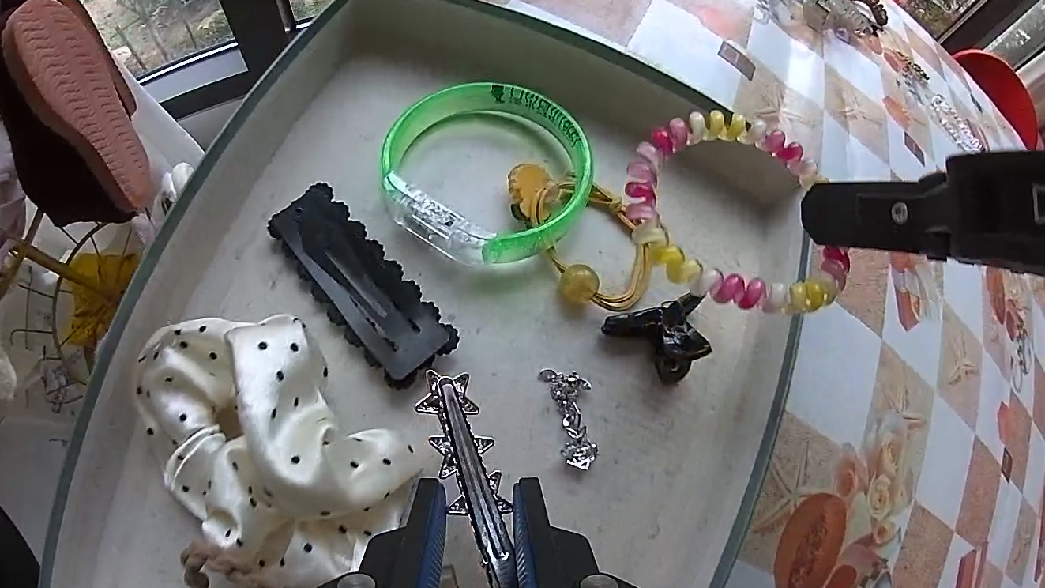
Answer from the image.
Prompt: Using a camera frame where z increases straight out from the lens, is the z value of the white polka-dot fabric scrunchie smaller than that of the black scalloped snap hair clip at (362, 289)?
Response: yes

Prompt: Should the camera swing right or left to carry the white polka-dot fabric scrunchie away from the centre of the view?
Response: right

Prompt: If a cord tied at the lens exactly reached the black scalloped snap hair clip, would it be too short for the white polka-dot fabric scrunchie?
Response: no

